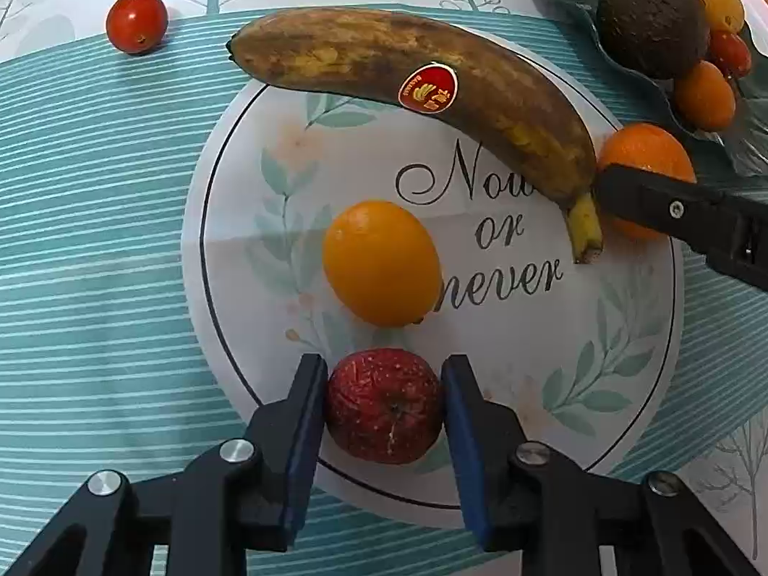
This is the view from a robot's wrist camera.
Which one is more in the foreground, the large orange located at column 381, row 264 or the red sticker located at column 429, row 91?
the large orange

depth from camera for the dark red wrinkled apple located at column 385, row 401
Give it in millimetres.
about 102 mm

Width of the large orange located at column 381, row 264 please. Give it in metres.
about 0.03 m

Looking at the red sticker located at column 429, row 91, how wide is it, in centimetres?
about 2 cm

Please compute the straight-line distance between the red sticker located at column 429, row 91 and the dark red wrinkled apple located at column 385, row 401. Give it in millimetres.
about 104 mm

